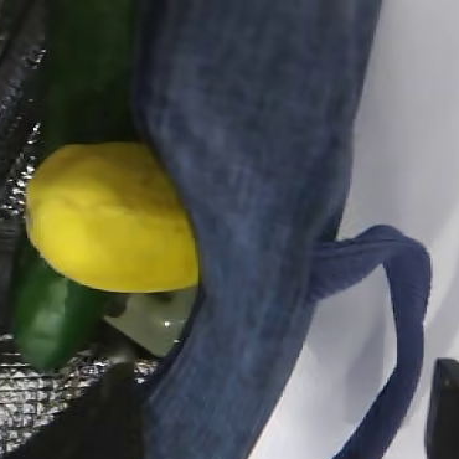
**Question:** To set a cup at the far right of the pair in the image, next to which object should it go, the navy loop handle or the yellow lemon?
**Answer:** the navy loop handle

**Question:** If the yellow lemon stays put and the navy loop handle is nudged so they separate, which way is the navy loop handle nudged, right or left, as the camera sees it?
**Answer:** right

